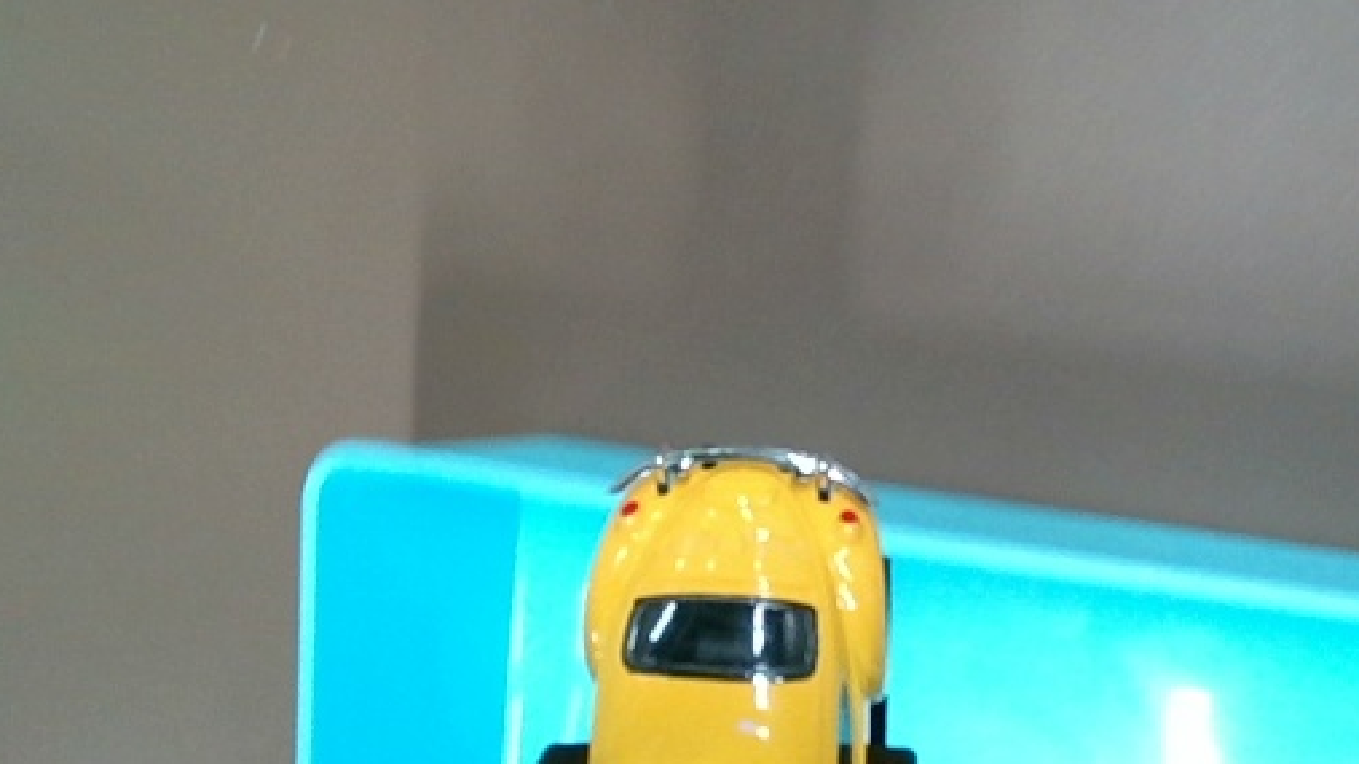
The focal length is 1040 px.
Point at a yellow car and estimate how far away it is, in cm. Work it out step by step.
Pixel: (738, 572)
Opposite edges: (590, 758), (863, 760)
Apparent size = √((863 − 590)² + (760 − 758)²) = 273 px
True size ≈ 4.1 cm
Distance from the camera = focal length × true size ÷ apparent size = 1040 × 4.1 ÷ 273 = 15.6 cm
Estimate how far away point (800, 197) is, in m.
0.327
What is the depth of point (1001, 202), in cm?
31.4
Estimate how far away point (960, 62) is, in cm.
31.2
